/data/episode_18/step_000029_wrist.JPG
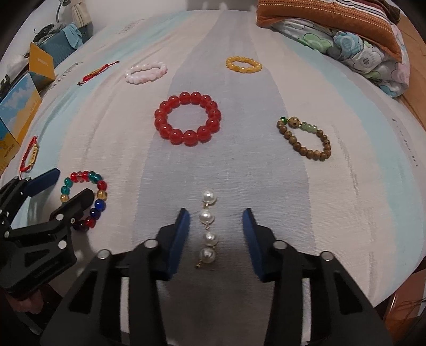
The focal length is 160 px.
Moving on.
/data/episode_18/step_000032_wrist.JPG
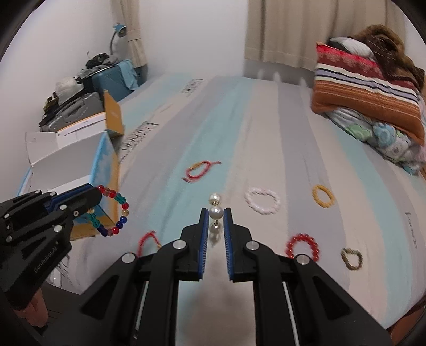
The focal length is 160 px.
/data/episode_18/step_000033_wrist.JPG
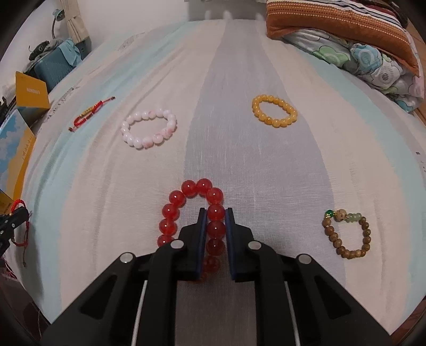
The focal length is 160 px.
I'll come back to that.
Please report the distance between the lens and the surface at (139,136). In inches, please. 7.0 inches.
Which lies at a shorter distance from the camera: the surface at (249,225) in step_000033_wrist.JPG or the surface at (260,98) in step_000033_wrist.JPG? The surface at (249,225) in step_000033_wrist.JPG.
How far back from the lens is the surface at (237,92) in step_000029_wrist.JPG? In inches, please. 7.5 inches.
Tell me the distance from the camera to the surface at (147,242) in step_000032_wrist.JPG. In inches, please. 10.8 inches.
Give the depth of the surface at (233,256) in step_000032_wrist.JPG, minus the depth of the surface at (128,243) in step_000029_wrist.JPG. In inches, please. -1.4 inches.
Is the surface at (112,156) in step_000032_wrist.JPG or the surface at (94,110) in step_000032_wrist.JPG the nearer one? The surface at (112,156) in step_000032_wrist.JPG.
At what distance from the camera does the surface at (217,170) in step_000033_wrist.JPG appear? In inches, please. 6.1 inches.
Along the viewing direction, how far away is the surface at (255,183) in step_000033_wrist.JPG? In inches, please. 5.8 inches.
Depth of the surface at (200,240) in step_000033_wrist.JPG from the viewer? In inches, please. 3.1 inches.
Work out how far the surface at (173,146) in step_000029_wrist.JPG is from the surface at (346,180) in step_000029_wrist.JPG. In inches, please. 7.2 inches.
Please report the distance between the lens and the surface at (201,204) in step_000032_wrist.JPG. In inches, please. 13.3 inches.
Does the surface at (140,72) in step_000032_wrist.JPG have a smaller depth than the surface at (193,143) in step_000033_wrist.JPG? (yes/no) No.
